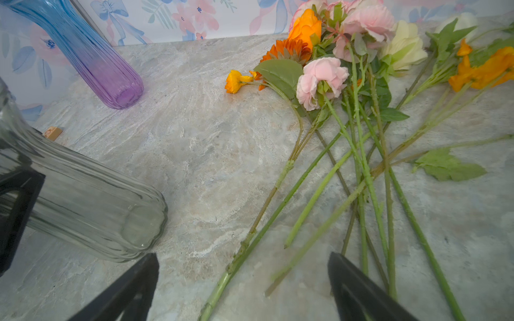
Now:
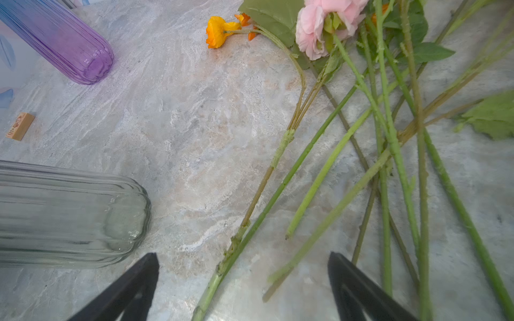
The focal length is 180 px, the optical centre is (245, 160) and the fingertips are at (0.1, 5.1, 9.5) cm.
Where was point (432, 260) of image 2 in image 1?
[399, 270]
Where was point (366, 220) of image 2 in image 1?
[348, 236]
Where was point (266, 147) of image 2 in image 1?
[270, 173]
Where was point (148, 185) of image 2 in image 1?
[166, 198]
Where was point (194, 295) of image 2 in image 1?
[201, 297]
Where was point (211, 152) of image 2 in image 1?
[223, 174]
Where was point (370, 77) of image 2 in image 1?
[351, 127]
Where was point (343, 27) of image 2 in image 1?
[330, 90]
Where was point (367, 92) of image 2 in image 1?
[348, 138]
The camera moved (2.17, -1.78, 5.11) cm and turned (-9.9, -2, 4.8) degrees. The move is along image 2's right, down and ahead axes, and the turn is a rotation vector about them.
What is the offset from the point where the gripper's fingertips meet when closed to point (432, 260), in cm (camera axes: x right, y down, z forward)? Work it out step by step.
Match in image 1: (399, 270)
Lens distortion: small
Without the rotation = (399, 270) rotated by (9.9, 2, -4.8) degrees = (404, 221)
Disparity in y = 221 - 260 = -39 px
Pixels from centre = 221 - 160 = 61 px
Depth = (focal length · move down - pixels from centre · move ahead) / disparity = (180 · (-1.78) - 61 · 5.11) / (-39) = (-320.4 - 311.71) / (-39) = -632.11 / (-39) = 16.2 cm
Right of the camera ≈ 16.9 cm
Down from the camera ≈ 8.4 cm
From the fingertips = (right, down, depth) - fingertips = (16.9, 8.4, 16.2) - (0.1, 5.1, 9.5) = (16.8, 3.3, 6.7) cm
Between the fingers? no
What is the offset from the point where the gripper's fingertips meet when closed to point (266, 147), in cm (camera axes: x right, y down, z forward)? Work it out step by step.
Match in image 1: (270, 173)
Lens distortion: small
Without the rotation = (270, 173) rotated by (9.9, 2, -4.8) degrees = (276, 139)
Disparity in x = 276 - 266 = 10 px
Pixels from centre = 276 - 245 = 31 px
Depth = (focal length · move right - pixels from centre · move ahead) / disparity = (180 · 2.17 - 31 · 5.11) / 10 = (390.6 - 158.41) / 10 = 232.19 / 10 = 23.2 cm
Right of the camera = (x - centre x) · depth / focal length = (266 - 245) · 23.2 / 180 = 2.7 cm
Down from the camera = (y - centre y) · depth / focal length = (147 - 160) · 23.2 / 180 = -1.7 cm
From the fingertips = (right, down, depth) - fingertips = (2.7, -1.7, 23.2) - (0.1, 5.1, 9.5) = (2.6, -6.8, 13.7) cm
Between the fingers? no
